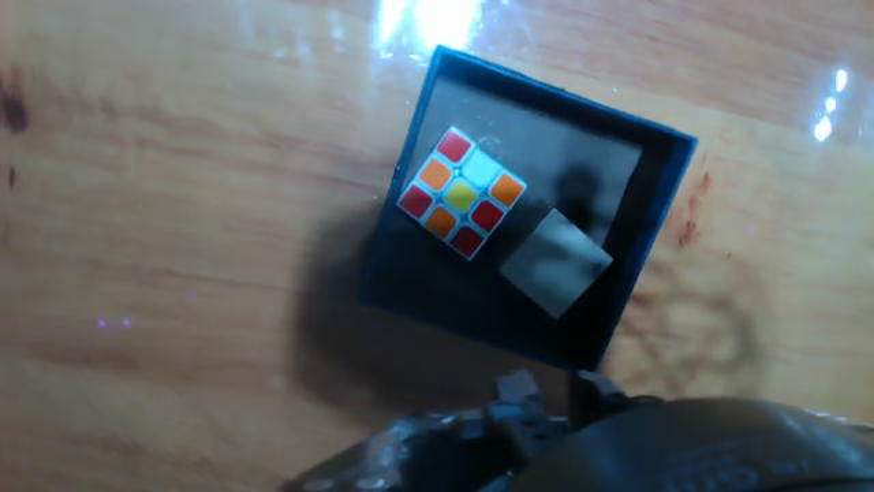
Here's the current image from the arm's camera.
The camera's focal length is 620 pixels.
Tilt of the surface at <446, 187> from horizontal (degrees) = 3°
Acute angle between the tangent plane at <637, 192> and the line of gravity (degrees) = 3°
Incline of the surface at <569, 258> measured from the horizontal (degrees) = 2°
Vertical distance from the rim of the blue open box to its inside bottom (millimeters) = 70 mm
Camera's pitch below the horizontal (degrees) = 77°
